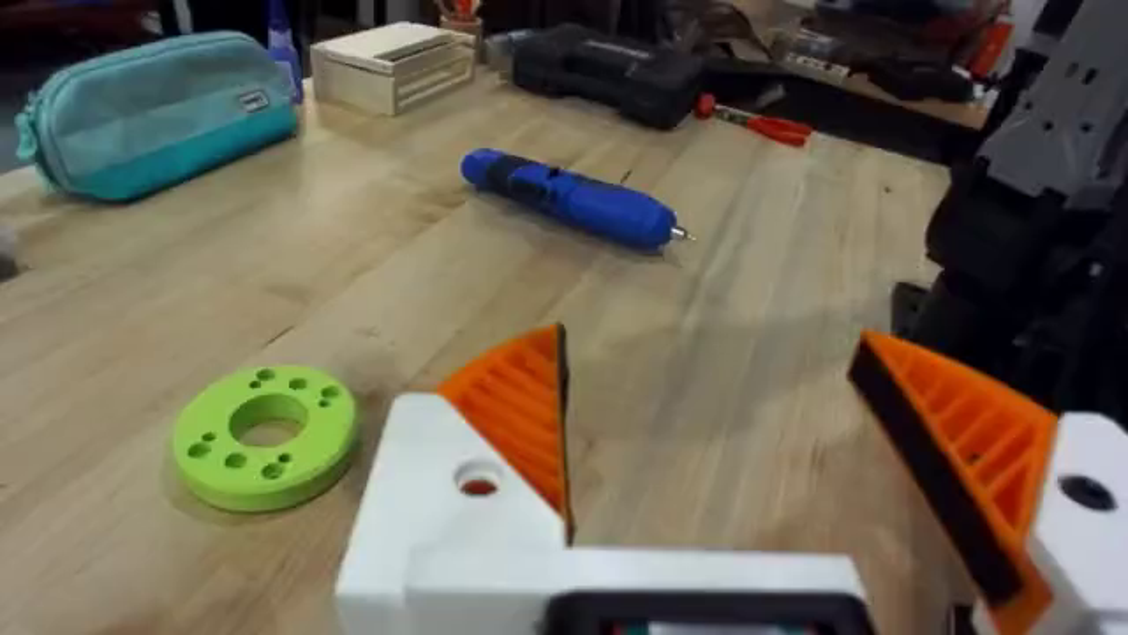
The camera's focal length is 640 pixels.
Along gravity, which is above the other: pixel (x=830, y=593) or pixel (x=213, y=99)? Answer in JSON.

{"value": "pixel (x=830, y=593)"}

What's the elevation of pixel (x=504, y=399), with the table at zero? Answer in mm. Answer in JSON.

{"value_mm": 194}

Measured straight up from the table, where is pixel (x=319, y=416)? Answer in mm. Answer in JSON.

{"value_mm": 20}

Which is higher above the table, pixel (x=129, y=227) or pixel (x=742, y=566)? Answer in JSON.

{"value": "pixel (x=742, y=566)"}

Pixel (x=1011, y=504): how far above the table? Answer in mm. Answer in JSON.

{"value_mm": 200}

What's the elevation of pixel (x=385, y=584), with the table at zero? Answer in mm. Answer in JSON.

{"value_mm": 197}

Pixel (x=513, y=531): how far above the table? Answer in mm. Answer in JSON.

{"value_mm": 201}

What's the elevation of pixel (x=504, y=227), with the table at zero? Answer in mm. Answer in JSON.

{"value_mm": 0}

